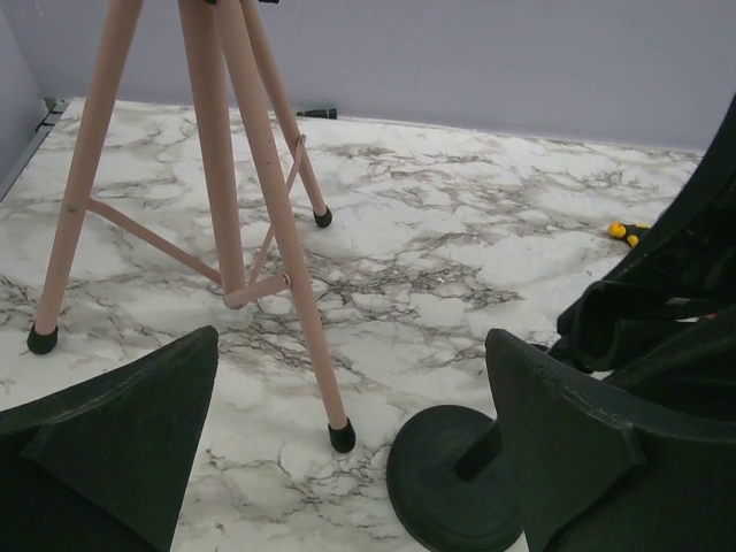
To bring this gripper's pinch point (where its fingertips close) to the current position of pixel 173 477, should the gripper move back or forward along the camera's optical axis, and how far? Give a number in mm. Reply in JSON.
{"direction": "back", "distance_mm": 35}

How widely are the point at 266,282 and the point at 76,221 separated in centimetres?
12.8

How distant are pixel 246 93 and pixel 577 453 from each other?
204mm

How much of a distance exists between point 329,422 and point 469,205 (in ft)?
1.152

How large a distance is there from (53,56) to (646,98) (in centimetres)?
85.7

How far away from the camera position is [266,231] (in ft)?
1.619

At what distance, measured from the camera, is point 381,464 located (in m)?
0.349

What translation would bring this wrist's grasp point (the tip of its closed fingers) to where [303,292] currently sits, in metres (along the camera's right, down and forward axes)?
(-0.035, -0.012, 0.124)

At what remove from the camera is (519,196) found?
0.604 m

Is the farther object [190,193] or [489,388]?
[190,193]

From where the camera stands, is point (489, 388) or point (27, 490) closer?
point (27, 490)

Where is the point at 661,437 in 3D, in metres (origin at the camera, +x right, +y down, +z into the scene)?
(0.040, 0.021, 0.061)

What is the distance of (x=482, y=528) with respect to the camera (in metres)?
0.314

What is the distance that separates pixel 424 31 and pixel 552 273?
365 millimetres

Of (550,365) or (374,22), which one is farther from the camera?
(374,22)

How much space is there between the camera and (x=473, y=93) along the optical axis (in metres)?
0.674

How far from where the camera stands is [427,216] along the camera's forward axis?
54.9cm

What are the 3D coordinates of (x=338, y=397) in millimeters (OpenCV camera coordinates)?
(-24, 83, 323)

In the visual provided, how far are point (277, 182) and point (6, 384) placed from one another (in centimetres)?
28.8

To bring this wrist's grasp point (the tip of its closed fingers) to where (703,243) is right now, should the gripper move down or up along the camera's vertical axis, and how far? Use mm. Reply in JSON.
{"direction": "up", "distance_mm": 34}

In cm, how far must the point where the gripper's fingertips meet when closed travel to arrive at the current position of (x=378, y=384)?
25.4

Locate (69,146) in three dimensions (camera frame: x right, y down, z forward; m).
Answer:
(-0.364, -0.163, 0.537)

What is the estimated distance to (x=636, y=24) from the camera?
0.619 metres

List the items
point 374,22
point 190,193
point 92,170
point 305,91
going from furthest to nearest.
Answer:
1. point 305,91
2. point 374,22
3. point 190,193
4. point 92,170

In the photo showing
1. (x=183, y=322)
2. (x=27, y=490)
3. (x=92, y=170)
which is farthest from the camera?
(x=183, y=322)

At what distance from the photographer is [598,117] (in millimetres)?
719

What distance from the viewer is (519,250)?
0.533 meters
